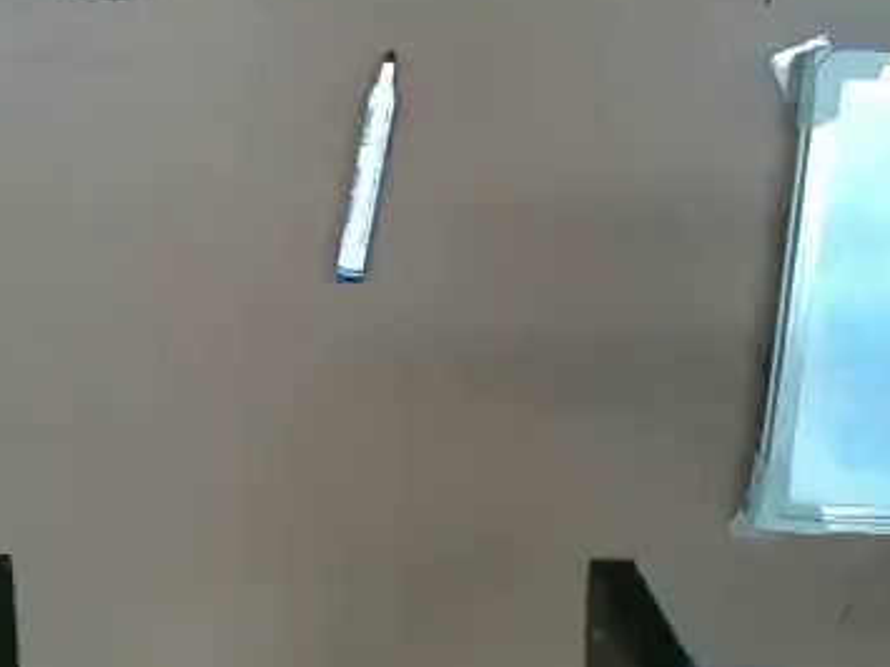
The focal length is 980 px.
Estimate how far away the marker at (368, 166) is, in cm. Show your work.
Real size ≈ 13.6 cm
Endpoints: (347, 283), (390, 53)
Apparent size = √((390 - 347)² + (283 - 53)²) = 234 px
Depth = focal length × real size / apparent size = 980 × 13.6 / 234 = 57.0 cm
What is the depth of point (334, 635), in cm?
61.9
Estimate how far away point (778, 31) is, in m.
0.571
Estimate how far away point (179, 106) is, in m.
0.571
